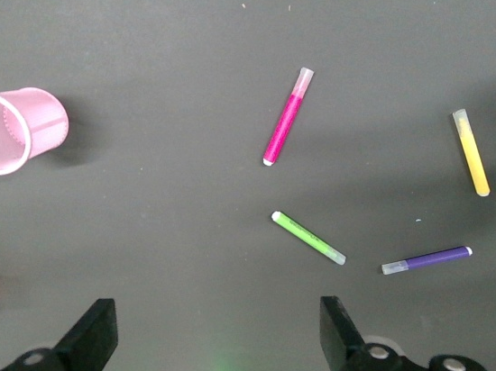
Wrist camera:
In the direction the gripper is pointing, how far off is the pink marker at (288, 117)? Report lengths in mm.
299 mm
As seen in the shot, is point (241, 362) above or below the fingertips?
Below
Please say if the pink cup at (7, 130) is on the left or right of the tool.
Left
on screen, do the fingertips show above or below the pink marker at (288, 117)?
Below
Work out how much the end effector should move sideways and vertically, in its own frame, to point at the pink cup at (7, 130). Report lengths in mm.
299 mm left, then 113 mm up
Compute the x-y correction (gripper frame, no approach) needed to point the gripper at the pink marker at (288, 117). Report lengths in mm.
69 mm right, then 128 mm up
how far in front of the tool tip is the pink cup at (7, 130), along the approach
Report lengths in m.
0.303 m
